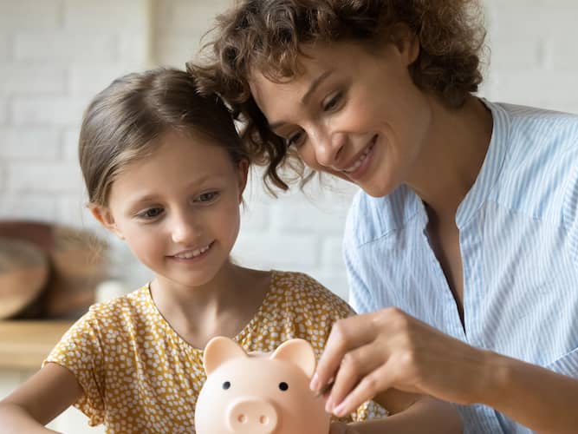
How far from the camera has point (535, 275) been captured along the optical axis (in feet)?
4.54

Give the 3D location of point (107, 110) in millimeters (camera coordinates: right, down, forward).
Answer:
(-231, -135, 1370)

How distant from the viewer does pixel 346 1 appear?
4.26 feet

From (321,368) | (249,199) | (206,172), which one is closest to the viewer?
(321,368)

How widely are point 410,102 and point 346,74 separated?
0.39 ft

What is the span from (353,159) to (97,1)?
70.0 inches

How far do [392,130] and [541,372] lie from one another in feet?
1.41

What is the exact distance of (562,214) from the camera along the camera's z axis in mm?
1299

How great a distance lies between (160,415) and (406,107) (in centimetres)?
50

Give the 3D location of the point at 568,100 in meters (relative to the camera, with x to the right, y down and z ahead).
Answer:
(0.73, -0.31, 2.73)

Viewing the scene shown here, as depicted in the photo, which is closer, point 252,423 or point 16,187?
point 252,423

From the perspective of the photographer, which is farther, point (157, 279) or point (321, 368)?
point (157, 279)

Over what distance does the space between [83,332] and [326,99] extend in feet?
1.37

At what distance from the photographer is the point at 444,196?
1.51 m

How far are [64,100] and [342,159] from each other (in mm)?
1772

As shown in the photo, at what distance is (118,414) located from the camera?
133 cm

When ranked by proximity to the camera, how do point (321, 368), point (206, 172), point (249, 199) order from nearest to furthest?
point (321, 368), point (206, 172), point (249, 199)

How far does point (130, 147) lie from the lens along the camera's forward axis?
1.30 meters

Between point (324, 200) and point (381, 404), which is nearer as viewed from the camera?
point (381, 404)

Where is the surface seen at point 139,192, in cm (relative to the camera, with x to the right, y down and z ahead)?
(-18, -3, 129)

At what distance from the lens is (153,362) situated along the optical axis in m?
1.35

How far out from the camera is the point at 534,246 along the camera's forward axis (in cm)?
137

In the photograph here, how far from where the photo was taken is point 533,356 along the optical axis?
56.0 inches
